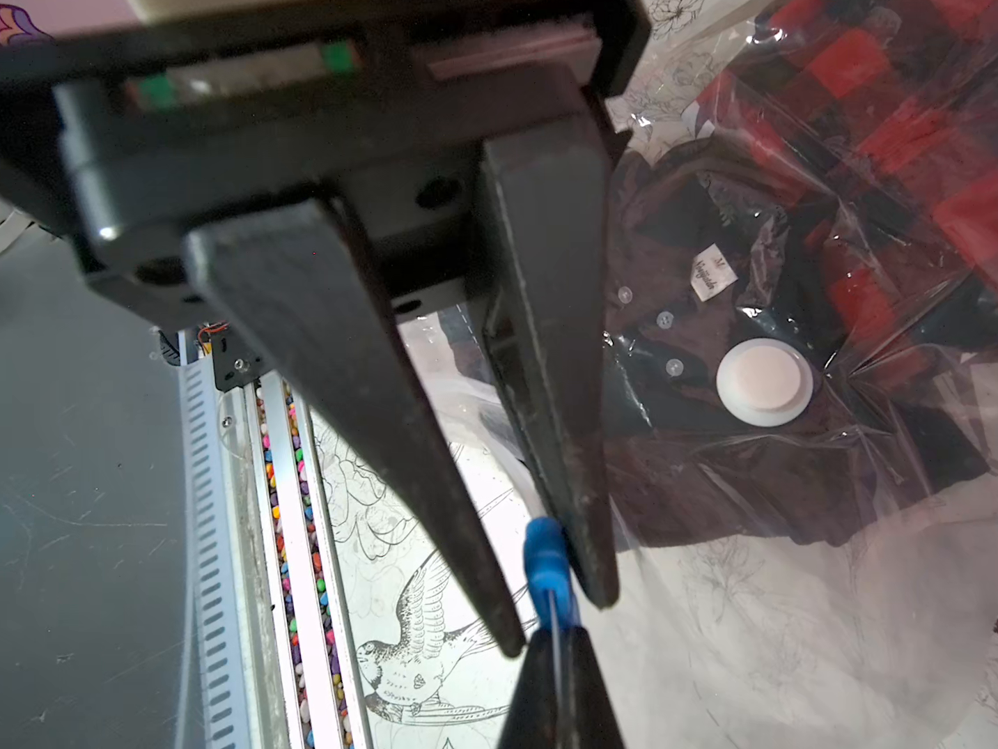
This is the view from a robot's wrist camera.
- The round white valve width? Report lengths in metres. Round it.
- 0.06 meters
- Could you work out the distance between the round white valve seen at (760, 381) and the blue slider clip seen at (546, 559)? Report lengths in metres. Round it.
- 0.28 meters
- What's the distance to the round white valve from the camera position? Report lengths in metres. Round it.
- 0.33 meters
